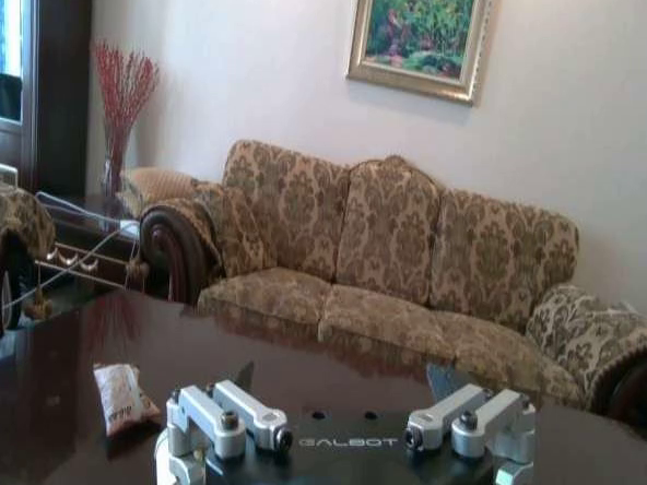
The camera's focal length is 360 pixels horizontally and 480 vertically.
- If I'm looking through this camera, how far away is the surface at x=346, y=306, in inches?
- ~64.9 in
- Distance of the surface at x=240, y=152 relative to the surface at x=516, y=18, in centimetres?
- ~180.4 cm
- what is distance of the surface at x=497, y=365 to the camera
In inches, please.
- ~57.0 in
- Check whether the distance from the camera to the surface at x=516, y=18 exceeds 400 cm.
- No
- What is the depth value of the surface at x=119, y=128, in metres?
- ~2.342 m
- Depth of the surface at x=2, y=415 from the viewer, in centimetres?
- ~57.5 cm
